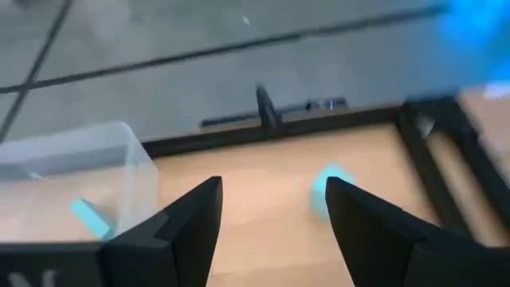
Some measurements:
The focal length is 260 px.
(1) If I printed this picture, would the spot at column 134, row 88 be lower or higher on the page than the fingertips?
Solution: higher
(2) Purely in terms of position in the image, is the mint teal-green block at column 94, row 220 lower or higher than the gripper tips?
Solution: lower
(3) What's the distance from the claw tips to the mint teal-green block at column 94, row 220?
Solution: approximately 29 cm
